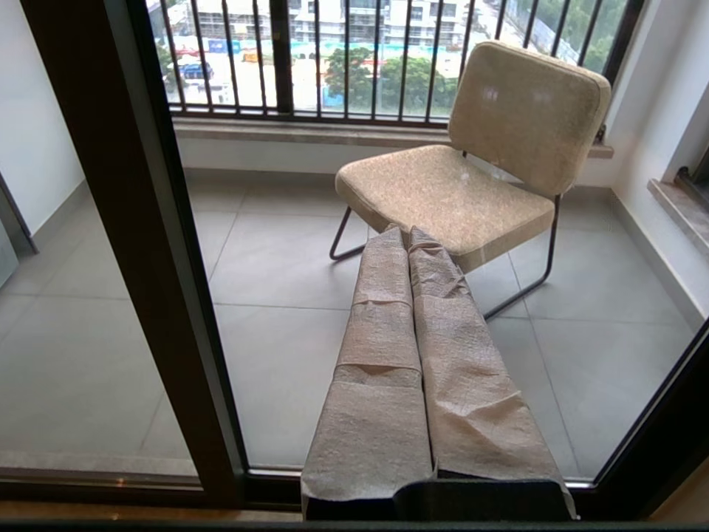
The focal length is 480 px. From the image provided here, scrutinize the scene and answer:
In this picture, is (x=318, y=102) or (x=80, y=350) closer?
(x=80, y=350)

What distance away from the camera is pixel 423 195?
63.24 inches

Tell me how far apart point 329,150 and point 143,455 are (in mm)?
1475

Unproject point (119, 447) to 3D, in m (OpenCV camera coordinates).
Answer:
(-0.641, 0.498, 1.327)

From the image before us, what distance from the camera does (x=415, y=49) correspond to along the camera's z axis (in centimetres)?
204.3

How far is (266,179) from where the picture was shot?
2.308 metres

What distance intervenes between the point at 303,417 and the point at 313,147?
128.6 cm

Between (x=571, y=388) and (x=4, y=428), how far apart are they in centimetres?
166.3

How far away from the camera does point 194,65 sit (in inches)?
84.76

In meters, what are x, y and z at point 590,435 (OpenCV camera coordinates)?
(0.682, 0.489, 1.358)

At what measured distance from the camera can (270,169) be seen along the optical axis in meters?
2.336

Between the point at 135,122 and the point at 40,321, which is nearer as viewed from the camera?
the point at 135,122

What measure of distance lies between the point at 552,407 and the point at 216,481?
0.973 metres

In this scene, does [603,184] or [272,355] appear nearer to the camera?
[272,355]

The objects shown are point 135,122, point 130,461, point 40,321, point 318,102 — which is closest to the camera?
point 135,122

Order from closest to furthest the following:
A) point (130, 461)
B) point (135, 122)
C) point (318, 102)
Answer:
point (135, 122) → point (130, 461) → point (318, 102)

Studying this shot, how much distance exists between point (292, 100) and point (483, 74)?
0.919 metres

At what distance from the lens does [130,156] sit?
58.5 centimetres

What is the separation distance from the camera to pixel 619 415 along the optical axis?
140.5cm

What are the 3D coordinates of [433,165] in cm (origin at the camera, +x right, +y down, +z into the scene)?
(29.3, -36.3, 176.5)

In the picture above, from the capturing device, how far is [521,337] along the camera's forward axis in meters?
1.624

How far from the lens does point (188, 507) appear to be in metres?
1.164

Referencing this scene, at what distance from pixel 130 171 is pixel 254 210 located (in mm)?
1555
